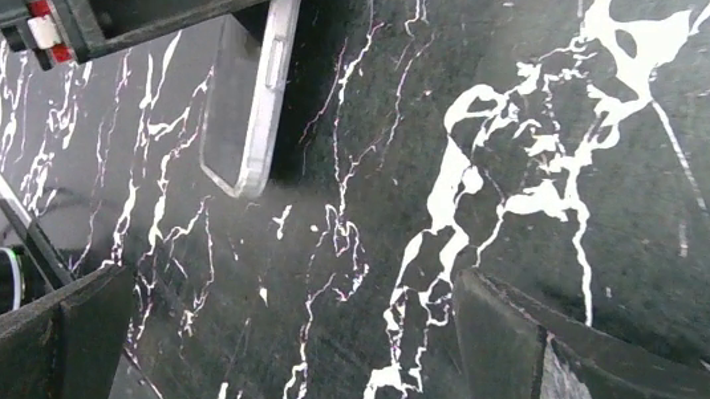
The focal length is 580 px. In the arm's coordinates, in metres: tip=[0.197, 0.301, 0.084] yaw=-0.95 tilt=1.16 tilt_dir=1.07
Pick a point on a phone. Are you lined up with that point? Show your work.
Phone: at (254, 58)
Going straight down, the gripper lands at: (434, 275)
Offset right in the image: about -0.054 m
Offset up in the image: about 0.081 m
Image right, in the arm's axes = (cos(yaw), sin(yaw)) = (cos(-0.95), sin(-0.95)) = (0.582, -0.813)
Image up, in the arm's axes = (-sin(yaw), cos(yaw)) = (0.813, 0.582)
Move = offset right * image right + offset up * image up = -0.054 * (0.582, -0.813) + 0.081 * (0.813, 0.582) = (0.034, 0.091) m
Target = tip + move = (0.197, 0.301) + (0.034, 0.091) = (0.231, 0.392) m
Distance to move = sqrt(0.034^2 + 0.091^2) = 0.097 m
Lined up (within 0.02 m)? 0.097 >= 0.02, so no
